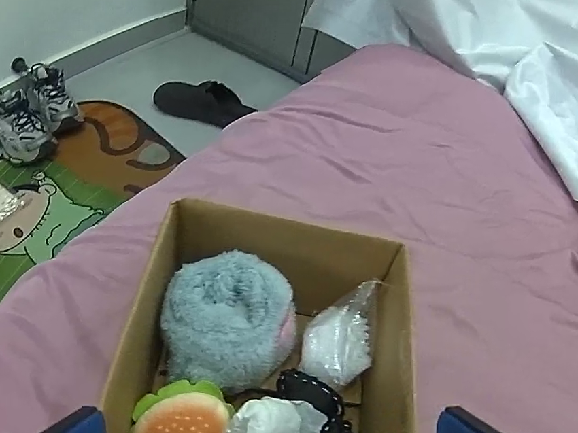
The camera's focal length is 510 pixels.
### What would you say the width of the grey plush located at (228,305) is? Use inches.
2.9 in

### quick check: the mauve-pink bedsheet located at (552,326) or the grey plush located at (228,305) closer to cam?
The grey plush

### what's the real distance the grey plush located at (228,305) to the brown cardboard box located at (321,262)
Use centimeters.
7.1 cm

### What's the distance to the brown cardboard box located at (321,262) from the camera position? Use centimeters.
33.8 cm

